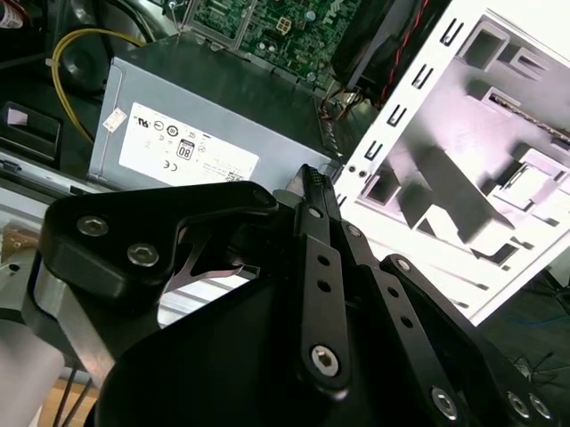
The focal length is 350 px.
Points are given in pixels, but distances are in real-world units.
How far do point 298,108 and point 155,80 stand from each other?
11.5 cm

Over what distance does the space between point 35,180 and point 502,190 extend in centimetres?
42.8

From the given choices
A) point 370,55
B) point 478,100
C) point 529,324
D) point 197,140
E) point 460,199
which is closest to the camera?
point 370,55

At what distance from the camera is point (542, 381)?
199.4 cm

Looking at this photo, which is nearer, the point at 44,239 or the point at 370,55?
the point at 44,239

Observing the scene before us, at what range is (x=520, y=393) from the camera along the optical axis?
7.9cm

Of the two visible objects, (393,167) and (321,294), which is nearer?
(321,294)

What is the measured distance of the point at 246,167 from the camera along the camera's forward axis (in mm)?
218

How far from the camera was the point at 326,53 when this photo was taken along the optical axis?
0.31 meters

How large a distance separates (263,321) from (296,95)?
0.839ft

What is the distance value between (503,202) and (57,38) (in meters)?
0.48

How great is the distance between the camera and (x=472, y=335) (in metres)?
0.09

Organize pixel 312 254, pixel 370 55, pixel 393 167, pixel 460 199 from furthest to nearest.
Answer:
1. pixel 393 167
2. pixel 460 199
3. pixel 370 55
4. pixel 312 254

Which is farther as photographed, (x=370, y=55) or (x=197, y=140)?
(x=197, y=140)

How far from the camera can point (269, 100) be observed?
251 mm

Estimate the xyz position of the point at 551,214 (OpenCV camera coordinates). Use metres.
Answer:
(0.321, 0.004, 0.419)

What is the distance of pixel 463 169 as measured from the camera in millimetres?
381

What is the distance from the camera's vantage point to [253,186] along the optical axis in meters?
0.12

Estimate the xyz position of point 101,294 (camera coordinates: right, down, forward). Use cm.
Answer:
(-3.7, 1.7, 7.1)

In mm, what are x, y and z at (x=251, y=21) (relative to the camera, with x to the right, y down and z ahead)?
(-28, -162, 299)

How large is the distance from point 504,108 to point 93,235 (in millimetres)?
363

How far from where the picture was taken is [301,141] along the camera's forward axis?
0.695ft

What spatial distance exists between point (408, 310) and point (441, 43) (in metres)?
0.14
